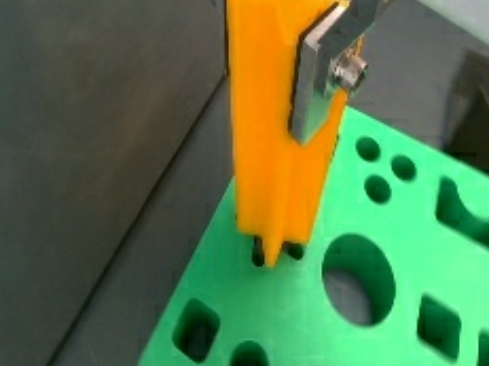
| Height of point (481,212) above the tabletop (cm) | 5.0 |
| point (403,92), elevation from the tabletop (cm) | 0.0 |
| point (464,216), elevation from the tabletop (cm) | 4.2 |
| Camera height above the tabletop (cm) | 27.9 |
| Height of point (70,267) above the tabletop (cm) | 2.4 |
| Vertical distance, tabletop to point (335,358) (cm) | 5.0 |
